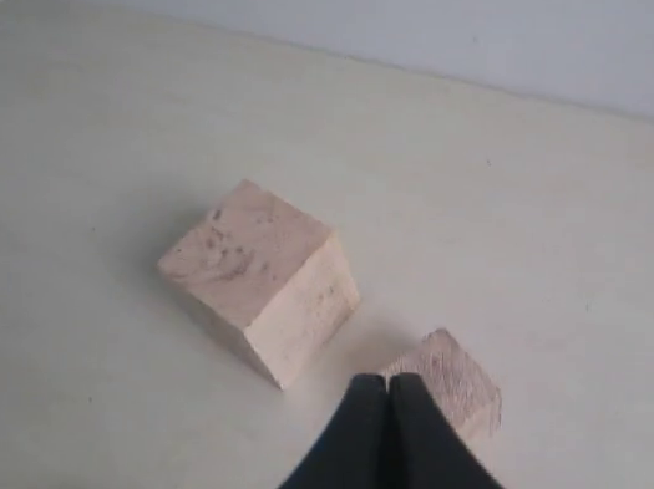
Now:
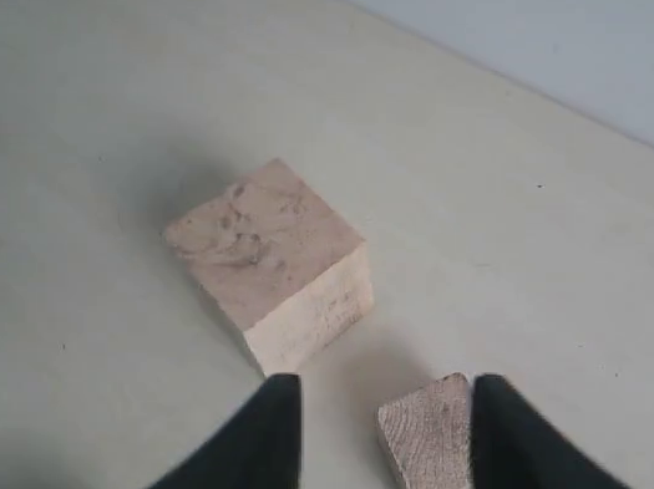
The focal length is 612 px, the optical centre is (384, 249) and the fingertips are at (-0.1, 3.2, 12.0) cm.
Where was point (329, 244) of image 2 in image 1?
[303, 240]
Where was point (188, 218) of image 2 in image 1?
[177, 247]
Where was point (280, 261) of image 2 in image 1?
[264, 265]
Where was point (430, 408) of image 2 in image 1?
[421, 364]
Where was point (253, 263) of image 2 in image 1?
[240, 272]
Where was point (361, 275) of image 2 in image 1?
[341, 268]
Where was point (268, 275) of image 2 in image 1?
[255, 279]
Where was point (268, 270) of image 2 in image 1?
[254, 275]
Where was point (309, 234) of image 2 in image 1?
[284, 236]
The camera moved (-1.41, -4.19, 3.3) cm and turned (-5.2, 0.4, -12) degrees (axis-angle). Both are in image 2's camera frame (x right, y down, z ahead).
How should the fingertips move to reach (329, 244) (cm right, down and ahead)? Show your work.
Match in image 1: (303, 240)
Lens distortion: small
Corrected for the turn = (303, 240) rotated by (5.2, -0.4, 12) degrees = (308, 167)
Disparity in y = 167 − 244 = -77 px
Pixels from centre = 167 − 249 = -82 px
Depth = (focal length × move down − pixels from centre × move ahead) ÷ disparity = (612 × (-4.19) − (-82) × 3.3) ÷ (-77) = (-2564.28 − (-270.6)) ÷ (-77) = -2293.68 ÷ (-77) = 29.8 cm
Right of the camera = (x − centre x) × depth ÷ focal length = (329 − 384) × 29.8 ÷ 612 = -2.7 cm
Down from the camera = (y − centre y) × depth ÷ focal length = (244 − 249) × 29.8 ÷ 612 = -0.2 cm
From the fingertips = (right, down, depth) − fingertips = (-2.7, -0.2, 29.8) − (-0.1, 3.2, 12.0) = (-2.6, -3.4, 17.8) cm
Between the fingers? no
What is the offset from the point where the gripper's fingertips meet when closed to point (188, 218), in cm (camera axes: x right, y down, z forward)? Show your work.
Match in image 1: (177, 247)
Lens distortion: small
Corrected for the turn = (177, 247) rotated by (5.2, -0.4, 12) degrees = (181, 148)
Disparity in y = 148 − 218 = -70 px
Pixels from centre = 148 − 249 = -101 px
Depth = (focal length × move down − pixels from centre × move ahead) ÷ disparity = (612 × (-4.19) − (-101) × 3.3) ÷ (-70) = (-2564.28 − (-333.3)) ÷ (-70) = -2230.98 ÷ (-70) = 31.9 cm
Right of the camera = (x − centre x) × depth ÷ focal length = (188 − 384) × 31.9 ÷ 612 = -10.2 cm
Down from the camera = (y − centre y) × depth ÷ focal length = (218 − 249) × 31.9 ÷ 612 = -1.6 cm
From the fingertips = (right, down, depth) − fingertips = (-10.2, -1.6, 31.9) − (-0.1, 3.2, 12.0) = (-10.1, -4.8, 19.9) cm
Between the fingers? no
